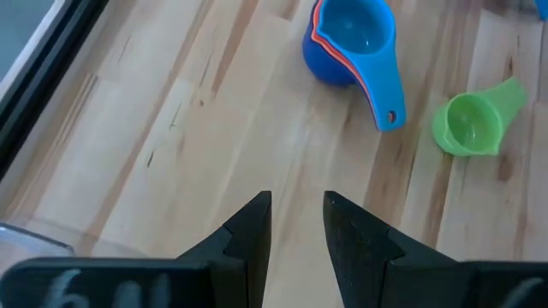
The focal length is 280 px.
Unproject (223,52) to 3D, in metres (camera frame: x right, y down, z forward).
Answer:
(-0.055, -0.111, 0.294)

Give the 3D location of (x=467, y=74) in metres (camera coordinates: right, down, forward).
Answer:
(0.234, -0.100, 0.336)

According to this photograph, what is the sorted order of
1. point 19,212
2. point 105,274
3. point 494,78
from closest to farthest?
point 105,274, point 19,212, point 494,78

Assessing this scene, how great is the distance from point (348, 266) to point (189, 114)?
235 mm

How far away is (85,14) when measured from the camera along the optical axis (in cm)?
26.9

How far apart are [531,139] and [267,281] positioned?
35.2 centimetres

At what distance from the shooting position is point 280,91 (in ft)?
0.969

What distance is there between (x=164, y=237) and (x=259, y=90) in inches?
6.71

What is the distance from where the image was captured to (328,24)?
0.254 m

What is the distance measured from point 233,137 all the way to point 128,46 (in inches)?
5.57

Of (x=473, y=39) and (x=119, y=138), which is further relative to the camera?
(x=473, y=39)

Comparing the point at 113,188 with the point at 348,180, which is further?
the point at 348,180

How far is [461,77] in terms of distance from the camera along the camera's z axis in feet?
1.095

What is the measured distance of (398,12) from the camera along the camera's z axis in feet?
1.114

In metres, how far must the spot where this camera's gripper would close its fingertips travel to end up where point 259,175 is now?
0.167

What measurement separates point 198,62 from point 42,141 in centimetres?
16.2

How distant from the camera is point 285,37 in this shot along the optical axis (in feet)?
1.013

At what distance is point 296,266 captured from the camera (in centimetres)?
26.3

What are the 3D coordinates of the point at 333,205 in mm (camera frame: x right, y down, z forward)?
(19, 16, 93)

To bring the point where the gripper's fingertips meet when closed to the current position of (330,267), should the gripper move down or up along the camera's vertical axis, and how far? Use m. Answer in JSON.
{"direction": "down", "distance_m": 0.088}

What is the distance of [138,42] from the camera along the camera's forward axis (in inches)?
11.10

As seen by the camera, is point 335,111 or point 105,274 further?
point 335,111

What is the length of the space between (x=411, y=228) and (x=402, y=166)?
6.6 cm

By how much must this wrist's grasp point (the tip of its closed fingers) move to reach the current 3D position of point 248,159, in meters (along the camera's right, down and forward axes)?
(-0.037, -0.016, 0.167)

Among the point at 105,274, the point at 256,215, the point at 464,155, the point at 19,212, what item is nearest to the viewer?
the point at 105,274

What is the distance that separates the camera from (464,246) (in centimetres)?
29.2

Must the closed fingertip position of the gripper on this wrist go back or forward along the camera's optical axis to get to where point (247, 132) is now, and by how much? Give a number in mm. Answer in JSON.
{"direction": "forward", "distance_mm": 172}
